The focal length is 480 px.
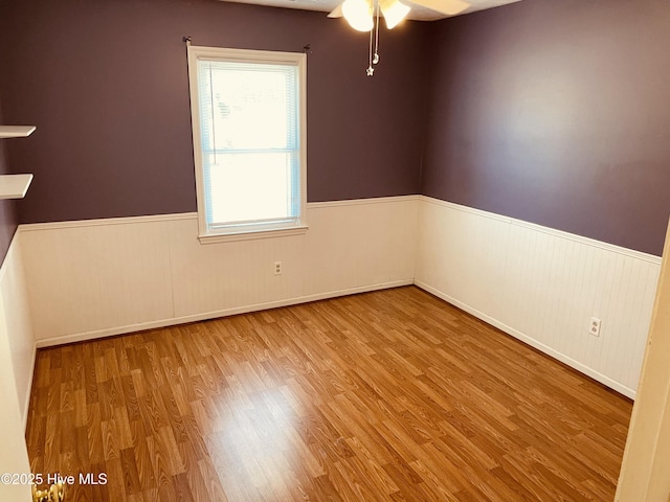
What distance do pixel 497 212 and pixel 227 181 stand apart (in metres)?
2.25

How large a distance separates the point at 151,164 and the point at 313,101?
1439 millimetres

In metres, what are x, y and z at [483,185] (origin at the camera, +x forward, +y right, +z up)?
(4.04, 1.26, 0.55)

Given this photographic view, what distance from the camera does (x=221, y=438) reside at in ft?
8.52

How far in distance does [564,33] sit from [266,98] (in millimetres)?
2234

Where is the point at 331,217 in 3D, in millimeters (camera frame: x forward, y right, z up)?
(4434, -34, 317)

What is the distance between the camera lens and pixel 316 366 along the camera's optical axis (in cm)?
337

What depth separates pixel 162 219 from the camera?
3.77 meters

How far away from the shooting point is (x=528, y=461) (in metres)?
2.45

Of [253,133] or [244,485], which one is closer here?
[244,485]

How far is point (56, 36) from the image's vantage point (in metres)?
3.19

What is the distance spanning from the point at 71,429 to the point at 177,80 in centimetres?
247

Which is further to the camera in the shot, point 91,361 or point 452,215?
point 452,215

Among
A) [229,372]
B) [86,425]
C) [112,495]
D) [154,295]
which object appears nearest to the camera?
[112,495]

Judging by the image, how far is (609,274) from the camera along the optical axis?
10.1 ft

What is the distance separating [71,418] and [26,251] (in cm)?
135

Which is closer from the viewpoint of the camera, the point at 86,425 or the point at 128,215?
the point at 86,425

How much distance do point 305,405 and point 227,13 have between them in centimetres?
291

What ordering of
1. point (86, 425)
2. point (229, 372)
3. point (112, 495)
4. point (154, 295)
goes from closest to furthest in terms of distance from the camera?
point (112, 495)
point (86, 425)
point (229, 372)
point (154, 295)

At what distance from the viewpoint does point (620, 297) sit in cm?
304

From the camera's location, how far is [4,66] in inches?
122

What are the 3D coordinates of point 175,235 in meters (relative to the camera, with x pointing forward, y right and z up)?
(3.84, -1.29, 0.12)

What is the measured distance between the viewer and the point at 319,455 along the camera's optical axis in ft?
8.13
